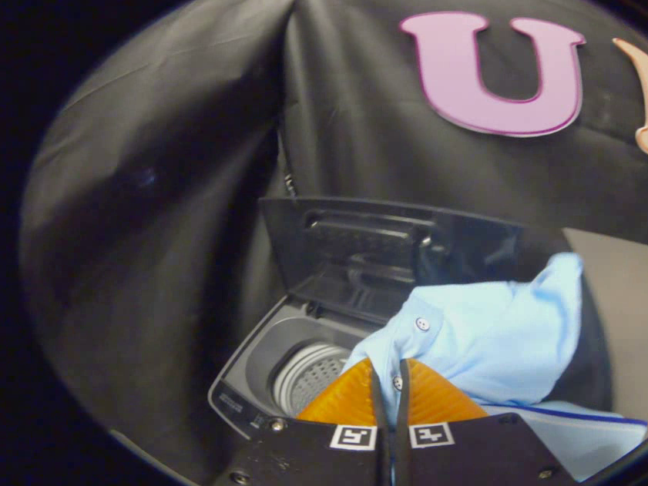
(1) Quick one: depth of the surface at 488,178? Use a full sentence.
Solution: In this image, the depth of the surface at 488,178 is roughly 0.343 m.
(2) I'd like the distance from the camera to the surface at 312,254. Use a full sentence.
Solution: Seen from the camera, the surface at 312,254 lies at a depth of 0.345 m.
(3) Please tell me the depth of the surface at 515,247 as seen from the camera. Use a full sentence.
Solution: The distance from the camera to the surface at 515,247 is 0.192 m.
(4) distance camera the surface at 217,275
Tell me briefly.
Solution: The surface at 217,275 sits 0.465 m from the camera.
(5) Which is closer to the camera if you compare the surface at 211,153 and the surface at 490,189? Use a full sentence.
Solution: Between the surface at 211,153 and the surface at 490,189, the lens is nearest to the surface at 490,189.
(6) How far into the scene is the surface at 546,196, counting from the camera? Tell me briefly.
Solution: The camera depth at the surface at 546,196 is 0.286 m.
